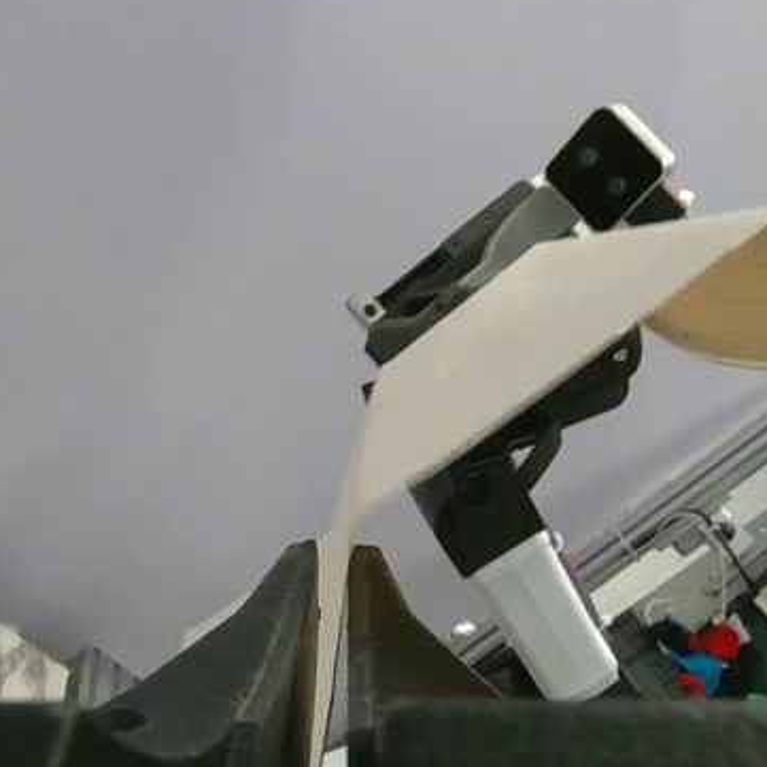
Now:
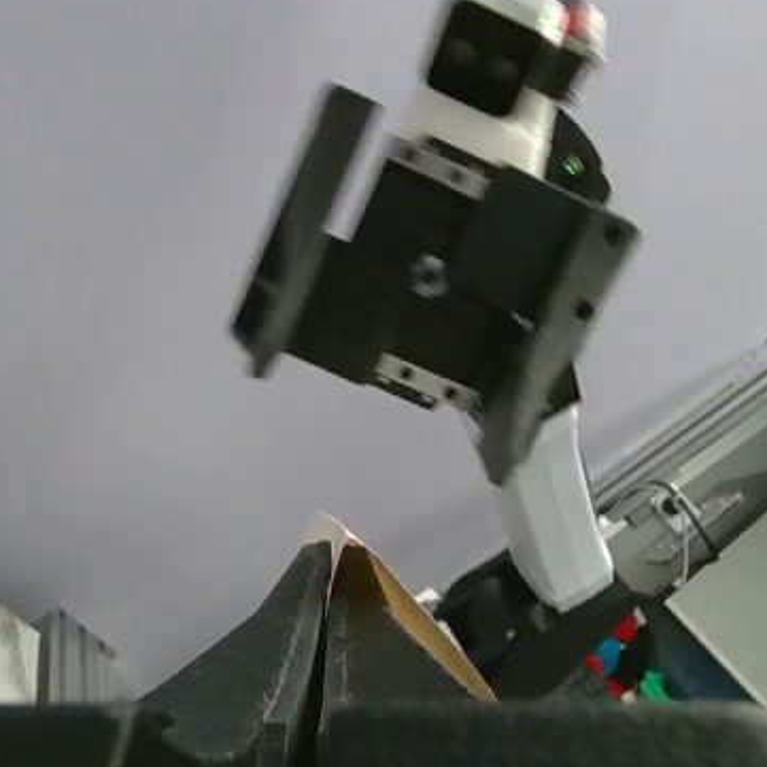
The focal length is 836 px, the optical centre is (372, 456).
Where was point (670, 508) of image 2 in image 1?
[726, 533]
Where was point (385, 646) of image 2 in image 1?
on the gripper
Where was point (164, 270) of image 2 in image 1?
[165, 315]
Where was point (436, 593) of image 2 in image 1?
[472, 626]
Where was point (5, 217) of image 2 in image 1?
[7, 274]
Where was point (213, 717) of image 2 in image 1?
on the gripper
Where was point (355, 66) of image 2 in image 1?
[340, 101]
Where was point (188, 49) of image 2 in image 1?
[168, 99]
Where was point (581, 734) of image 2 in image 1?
on the gripper
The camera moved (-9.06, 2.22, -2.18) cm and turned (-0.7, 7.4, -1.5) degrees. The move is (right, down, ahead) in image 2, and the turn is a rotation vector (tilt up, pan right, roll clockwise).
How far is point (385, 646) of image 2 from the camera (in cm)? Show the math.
Same point in image 1: it moves with the camera, so can't triangulate
Depth ≈ 9.5 cm
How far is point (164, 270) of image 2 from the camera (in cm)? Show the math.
Same point in image 1: (165, 315)
Lens distortion: small
Corrected for the turn = (165, 315) rotated by (0.7, -7.4, 1.5) degrees = (49, 291)
Parallax in x = 49 - 164 = -115 px
Pixels from centre = 49 - 372 = -323 px
Depth = (focal length * move right - pixels from centre * move ahead) / parallax = (836 * (-9.06) - (-323) * (-2.18)) / (-115) = (-7574.16 - 704.14) / (-115) = -8278.3 / (-115) = 72.0 cm
